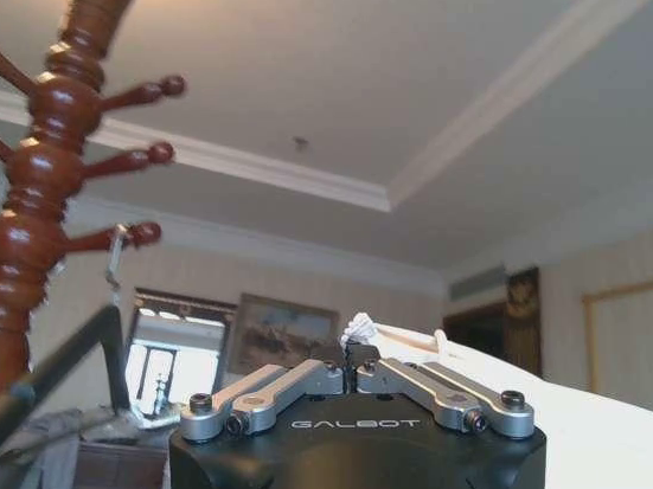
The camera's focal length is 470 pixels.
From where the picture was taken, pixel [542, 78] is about 6.0 ft away.
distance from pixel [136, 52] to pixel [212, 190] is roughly 3.7 ft
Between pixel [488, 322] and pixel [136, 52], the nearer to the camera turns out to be pixel [136, 52].
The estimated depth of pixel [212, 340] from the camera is 11.3 ft.
